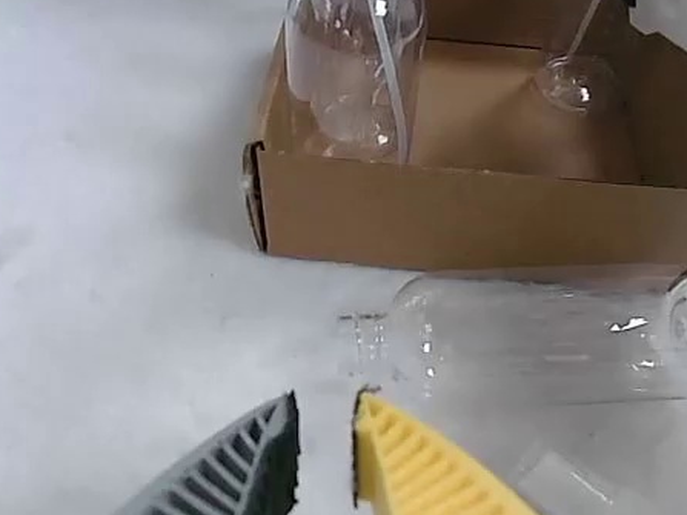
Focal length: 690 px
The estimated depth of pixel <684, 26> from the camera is 7.5 in.
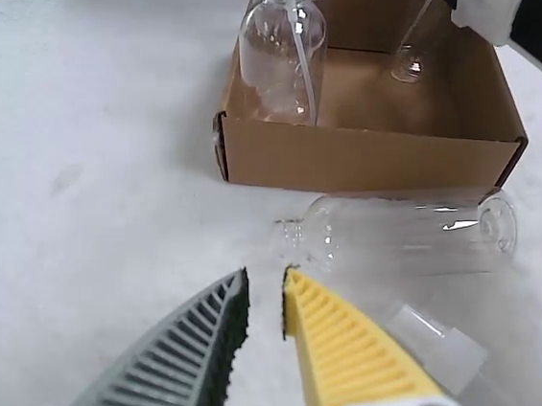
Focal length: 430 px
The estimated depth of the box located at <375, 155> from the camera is 8.4 in.
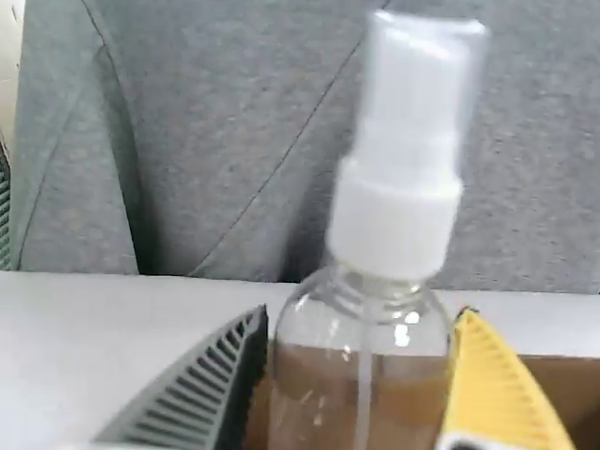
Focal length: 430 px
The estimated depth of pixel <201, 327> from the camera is 8.8 in.
